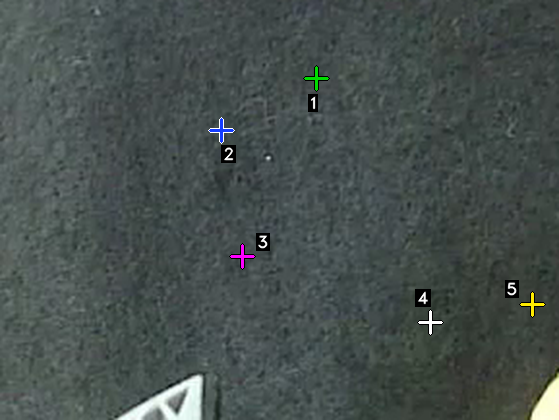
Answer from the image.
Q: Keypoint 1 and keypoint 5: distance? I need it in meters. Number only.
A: 0.057
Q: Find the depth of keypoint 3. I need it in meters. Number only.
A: 0.161
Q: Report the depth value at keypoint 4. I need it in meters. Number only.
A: 0.148
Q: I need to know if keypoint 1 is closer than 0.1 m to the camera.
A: No.
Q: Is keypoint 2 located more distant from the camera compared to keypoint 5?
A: Yes.
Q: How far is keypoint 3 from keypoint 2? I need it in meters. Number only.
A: 0.025
